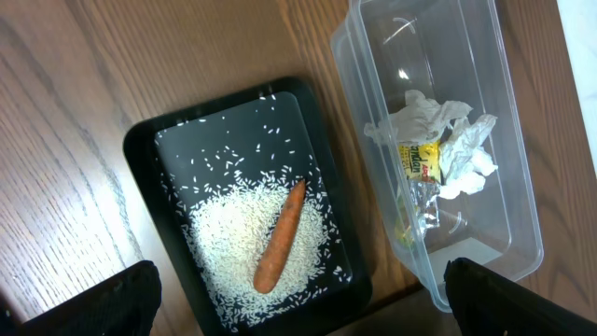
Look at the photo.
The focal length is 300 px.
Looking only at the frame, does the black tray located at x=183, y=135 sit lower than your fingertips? no
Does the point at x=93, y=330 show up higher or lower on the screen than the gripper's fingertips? lower
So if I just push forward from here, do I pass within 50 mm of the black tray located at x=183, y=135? no
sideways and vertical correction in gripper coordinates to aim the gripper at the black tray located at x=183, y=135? 12.4 cm left, then 3.7 cm down
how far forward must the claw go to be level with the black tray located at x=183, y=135 23.1 cm
